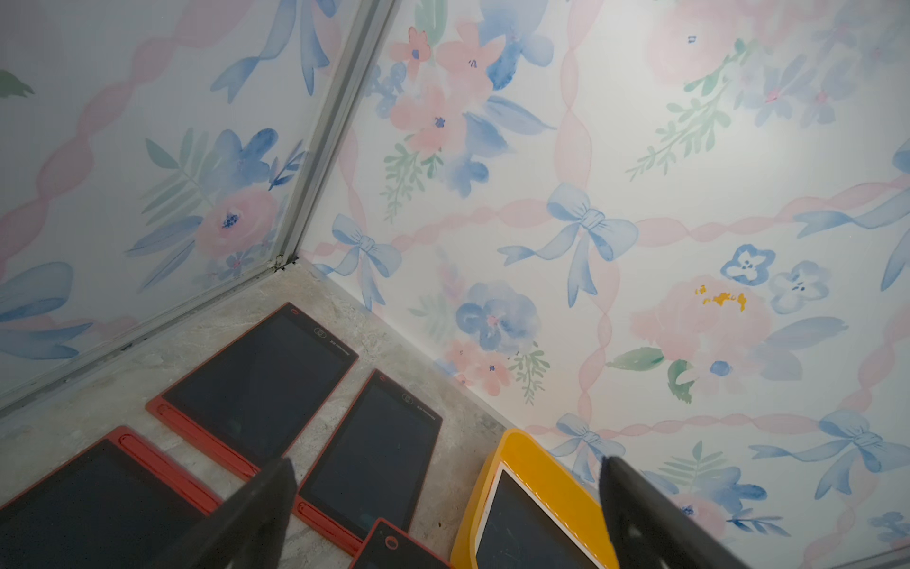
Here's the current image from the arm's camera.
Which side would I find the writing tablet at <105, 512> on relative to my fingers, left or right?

Left.

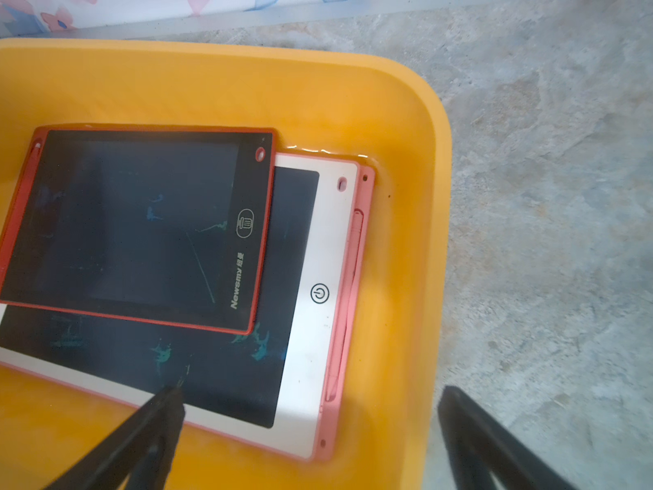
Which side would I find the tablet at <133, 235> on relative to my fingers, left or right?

Left.

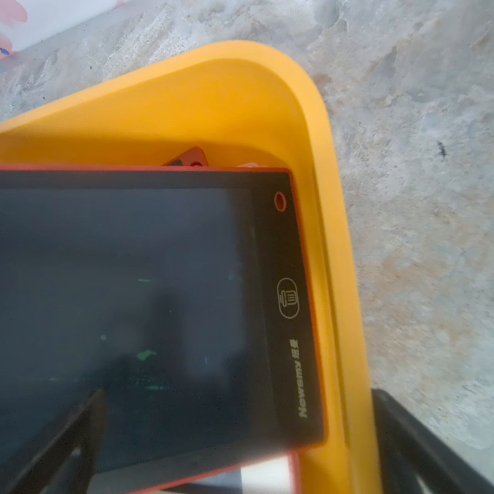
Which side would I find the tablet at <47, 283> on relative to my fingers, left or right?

Left.

